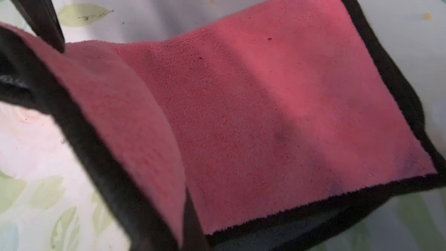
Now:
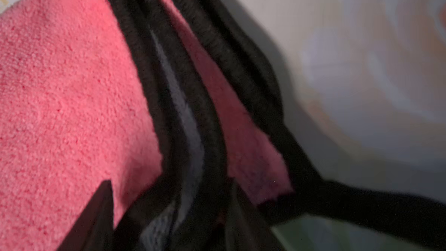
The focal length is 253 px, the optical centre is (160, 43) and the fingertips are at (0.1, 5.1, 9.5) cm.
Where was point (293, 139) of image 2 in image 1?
[434, 147]
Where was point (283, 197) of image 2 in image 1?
[430, 175]
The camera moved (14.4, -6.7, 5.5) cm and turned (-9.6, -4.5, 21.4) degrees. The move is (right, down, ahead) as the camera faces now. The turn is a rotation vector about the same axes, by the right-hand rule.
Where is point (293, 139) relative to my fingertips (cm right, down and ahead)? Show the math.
Same point in image 1: (434, 147)
Lens distortion: small
With the camera's turn undone = (434, 147) rotated by (9.6, 4.5, -21.4) degrees = (488, -8)
Disparity in x = 488 - 293 = 195 px
Pixels from centre = 488 - 160 = 328 px
Depth = (focal length * move right - pixels from centre * move ahead) / disparity = (253 * 14.4 - 328 * 5.5) / 195 = (3643.2 - 1804) / 195 = 1839.2 / 195 = 9.4 cm
Right of the camera ~ 5.0 cm
Down from the camera ~ 3.4 cm
From the fingertips = (right, down, depth) - fingertips = (5.0, 3.4, 9.4) - (0.1, 5.1, 9.5) = (4.9, -1.7, -0.1) cm
Between the fingers? maybe
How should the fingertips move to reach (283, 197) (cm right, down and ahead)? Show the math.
Same point in image 1: (430, 175)
Lens distortion: small
With the camera's turn undone = (430, 175) rotated by (9.6, 4.5, -21.4) degrees = (489, 22)
Disparity in x = 489 - 283 = 206 px
Pixels from centre = 489 - 160 = 329 px
Depth = (focal length * move right - pixels from centre * move ahead) / disparity = (253 * 14.4 - 329 * 5.5) / 206 = (3643.2 - 1809.5) / 206 = 1833.7 / 206 = 8.9 cm
Right of the camera ~ 4.3 cm
Down from the camera ~ 5.1 cm
From the fingertips = (right, down, depth) - fingertips = (4.3, 5.1, 8.9) - (0.1, 5.1, 9.5) = (4.2, 0.0, -0.6) cm
Between the fingers? maybe
